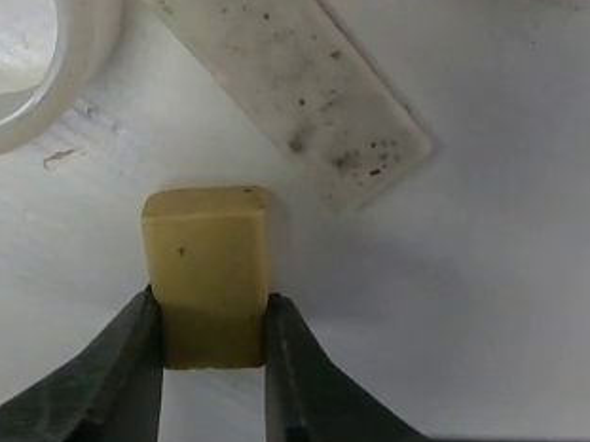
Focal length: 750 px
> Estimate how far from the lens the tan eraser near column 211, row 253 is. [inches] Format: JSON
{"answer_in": 5.1}
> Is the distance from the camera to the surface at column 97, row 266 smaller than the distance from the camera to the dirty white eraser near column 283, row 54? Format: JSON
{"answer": false}
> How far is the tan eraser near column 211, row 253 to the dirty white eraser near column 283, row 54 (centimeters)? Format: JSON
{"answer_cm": 3.6}
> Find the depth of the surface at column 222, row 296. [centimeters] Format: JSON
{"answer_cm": 13.3}
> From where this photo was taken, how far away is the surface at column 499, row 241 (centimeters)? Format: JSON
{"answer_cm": 14.4}
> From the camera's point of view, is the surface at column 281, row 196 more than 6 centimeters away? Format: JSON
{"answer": true}
